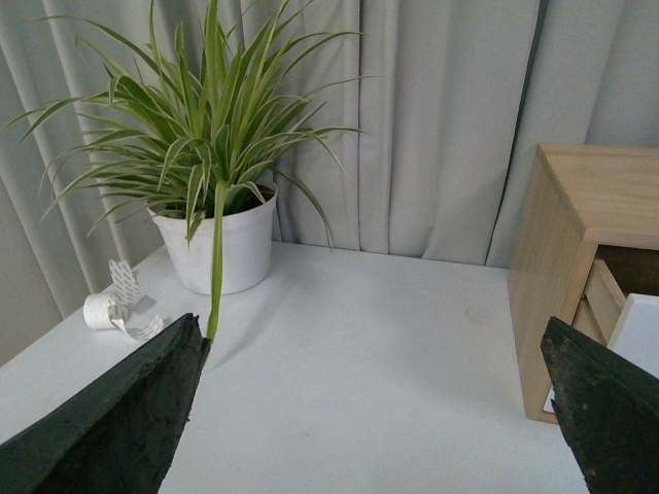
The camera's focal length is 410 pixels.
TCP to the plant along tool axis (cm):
32.9
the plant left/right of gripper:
left
